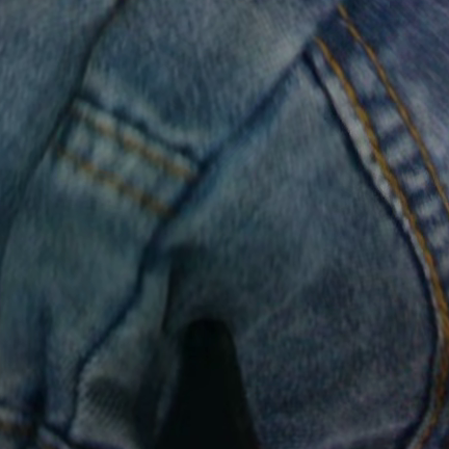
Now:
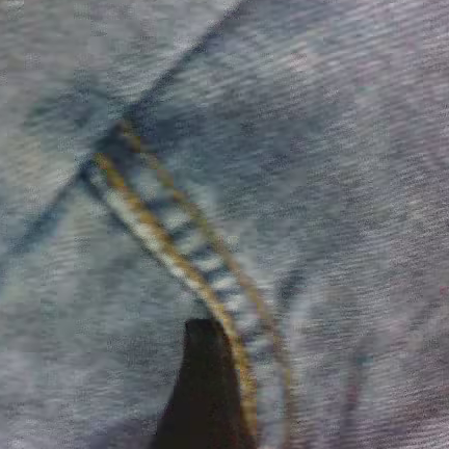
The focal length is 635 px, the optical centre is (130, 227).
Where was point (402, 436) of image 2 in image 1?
out of view
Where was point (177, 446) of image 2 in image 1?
on the gripper
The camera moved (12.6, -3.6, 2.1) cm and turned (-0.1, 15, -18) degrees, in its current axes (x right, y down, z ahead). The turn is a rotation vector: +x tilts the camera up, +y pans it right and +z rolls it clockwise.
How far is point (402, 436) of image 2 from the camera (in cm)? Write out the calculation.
In image 1: out of view, so can't triangulate
Depth by eye ~ 12.4 cm
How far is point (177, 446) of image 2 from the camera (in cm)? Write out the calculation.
In image 1: it moves with the camera, so can't triangulate
Depth by eye ~ 8.3 cm
